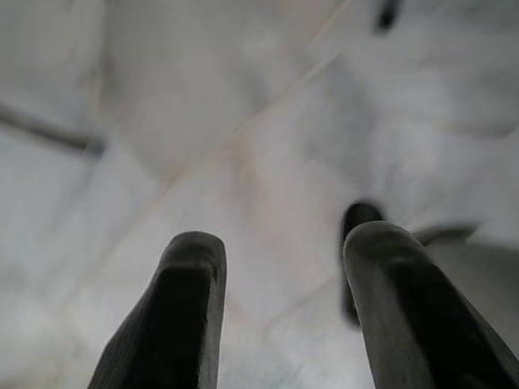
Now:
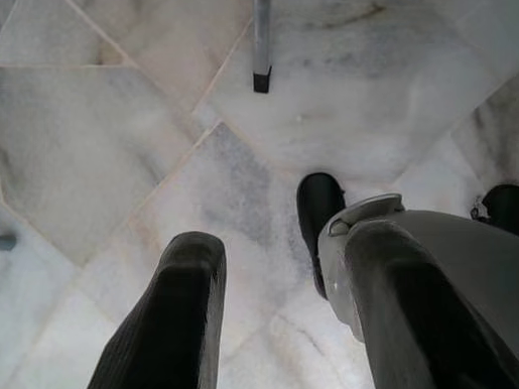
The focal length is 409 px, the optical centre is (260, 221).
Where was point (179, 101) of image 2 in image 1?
[298, 29]
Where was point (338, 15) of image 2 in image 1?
out of view
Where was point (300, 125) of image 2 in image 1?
[417, 69]
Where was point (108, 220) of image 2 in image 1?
[202, 141]
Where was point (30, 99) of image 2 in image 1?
[146, 10]
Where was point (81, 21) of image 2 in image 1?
out of view
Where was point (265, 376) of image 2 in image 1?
[337, 325]
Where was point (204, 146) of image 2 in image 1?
[314, 79]
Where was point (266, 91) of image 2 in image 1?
[388, 29]
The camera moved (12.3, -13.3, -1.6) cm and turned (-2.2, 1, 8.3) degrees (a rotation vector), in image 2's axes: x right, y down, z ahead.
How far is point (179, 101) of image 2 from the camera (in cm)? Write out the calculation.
In image 1: (298, 29)
Lens distortion: small
With the camera's turn undone = (298, 29) rotated by (2.2, -1, -8.3) degrees = (262, 7)
Disparity in y = 7 - 101 = -94 px
Pixels from centre = 7 - 221 = -214 px
Depth = (focal length * move down - pixels from centre * move ahead) / disparity = (409 * (-13.3) - (-214) * (-1.6)) / (-94) = (-5439.7 - 342.4) / (-94) = -5782.1 / (-94) = 61.5 cm
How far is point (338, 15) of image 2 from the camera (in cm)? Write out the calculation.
In image 1: out of view, so can't triangulate
Estimated depth ≈ 57.4 cm
